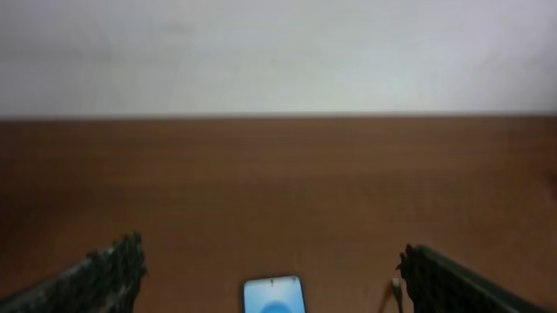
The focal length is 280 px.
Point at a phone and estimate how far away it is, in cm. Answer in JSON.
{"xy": [273, 295], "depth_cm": 35.1}
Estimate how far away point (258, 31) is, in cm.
42.8
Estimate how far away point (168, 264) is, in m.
0.37
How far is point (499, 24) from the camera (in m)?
0.47
